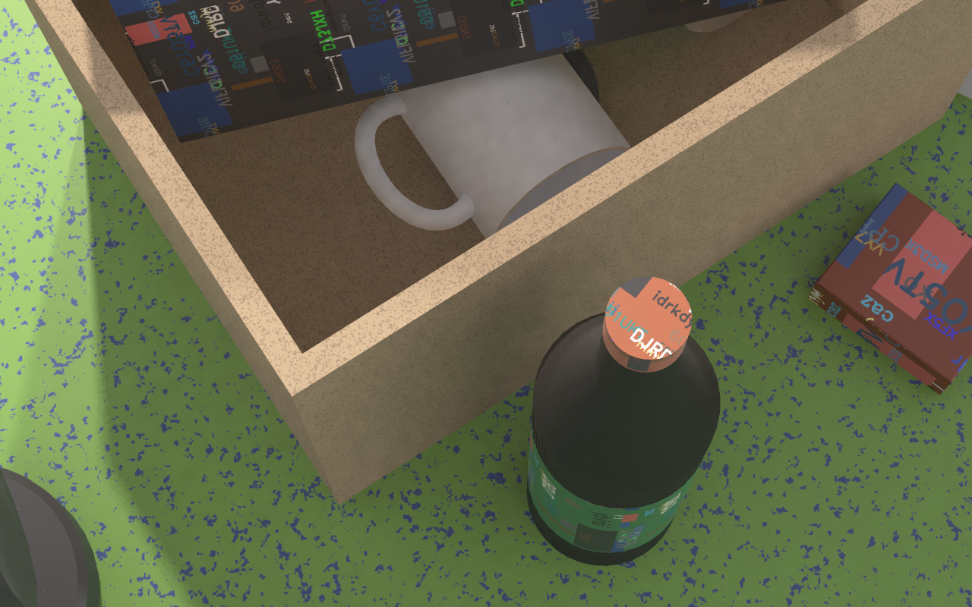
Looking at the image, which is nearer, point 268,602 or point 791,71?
point 791,71

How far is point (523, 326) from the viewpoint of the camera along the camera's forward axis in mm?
835

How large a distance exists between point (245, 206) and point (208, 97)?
0.13m

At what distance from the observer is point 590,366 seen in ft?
2.30

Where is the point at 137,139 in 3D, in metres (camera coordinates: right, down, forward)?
(-0.141, -0.067, 0.746)

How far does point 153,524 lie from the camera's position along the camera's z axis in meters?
0.92

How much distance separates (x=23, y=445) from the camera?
0.93m

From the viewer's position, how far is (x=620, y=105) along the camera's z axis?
984mm

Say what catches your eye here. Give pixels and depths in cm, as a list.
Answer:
- box (906,287): 92.8 cm

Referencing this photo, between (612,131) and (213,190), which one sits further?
(213,190)

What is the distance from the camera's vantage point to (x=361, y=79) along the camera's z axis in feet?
2.78

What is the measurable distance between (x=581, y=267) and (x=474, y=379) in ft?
0.30

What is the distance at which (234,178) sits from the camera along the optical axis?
0.97m

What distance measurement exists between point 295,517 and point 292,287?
0.12 metres

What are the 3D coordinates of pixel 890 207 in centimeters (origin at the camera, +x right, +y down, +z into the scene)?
(20.6, -4.9, 94.0)

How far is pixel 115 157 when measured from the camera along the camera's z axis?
970mm

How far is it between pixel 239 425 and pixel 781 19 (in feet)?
1.19

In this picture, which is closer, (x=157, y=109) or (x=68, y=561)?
(x=68, y=561)
